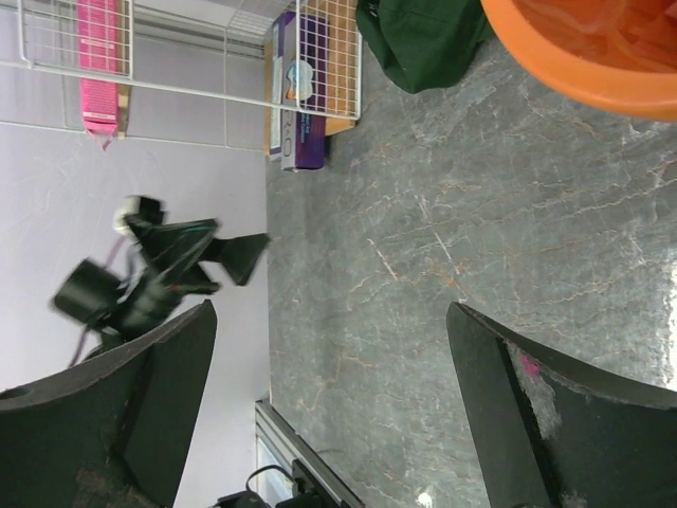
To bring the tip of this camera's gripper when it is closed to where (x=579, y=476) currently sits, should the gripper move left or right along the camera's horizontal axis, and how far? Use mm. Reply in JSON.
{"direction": "right", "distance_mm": 45}

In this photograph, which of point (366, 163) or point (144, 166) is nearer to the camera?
point (366, 163)

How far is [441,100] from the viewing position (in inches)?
14.68

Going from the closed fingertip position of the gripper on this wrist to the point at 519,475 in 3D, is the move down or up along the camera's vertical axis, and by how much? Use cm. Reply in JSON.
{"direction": "down", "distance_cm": 3.0}

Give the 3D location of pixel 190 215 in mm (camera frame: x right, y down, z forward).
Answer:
(-276, -75, 783)

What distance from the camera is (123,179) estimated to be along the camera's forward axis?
0.728 m

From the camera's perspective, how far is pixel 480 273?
0.342 m

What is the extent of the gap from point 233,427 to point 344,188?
60.1 centimetres

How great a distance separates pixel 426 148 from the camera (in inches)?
15.44

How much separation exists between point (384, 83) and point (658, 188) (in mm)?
291

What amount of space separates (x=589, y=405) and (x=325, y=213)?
0.518 m

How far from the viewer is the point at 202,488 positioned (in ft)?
2.760

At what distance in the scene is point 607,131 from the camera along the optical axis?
0.251m

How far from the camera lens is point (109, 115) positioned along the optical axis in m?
0.407

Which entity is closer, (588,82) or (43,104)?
(588,82)

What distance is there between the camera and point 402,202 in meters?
0.427

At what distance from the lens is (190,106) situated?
2.515 feet

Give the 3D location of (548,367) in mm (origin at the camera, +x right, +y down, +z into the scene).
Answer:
(45, 24, 87)

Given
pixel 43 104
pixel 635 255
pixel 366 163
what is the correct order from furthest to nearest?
1. pixel 43 104
2. pixel 366 163
3. pixel 635 255

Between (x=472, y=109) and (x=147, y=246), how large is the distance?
347 mm

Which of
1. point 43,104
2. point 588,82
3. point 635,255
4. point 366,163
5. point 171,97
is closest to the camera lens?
point 588,82

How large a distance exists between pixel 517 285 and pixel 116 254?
0.675 m

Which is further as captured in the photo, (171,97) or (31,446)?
(171,97)

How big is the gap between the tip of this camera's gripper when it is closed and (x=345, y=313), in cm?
39.2

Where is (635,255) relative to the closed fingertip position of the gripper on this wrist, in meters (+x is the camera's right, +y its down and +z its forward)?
(0.178, -0.020, 0.092)

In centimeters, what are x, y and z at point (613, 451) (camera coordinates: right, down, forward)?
(4.3, 3.0, 6.3)

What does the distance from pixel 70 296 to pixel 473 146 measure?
45.8cm
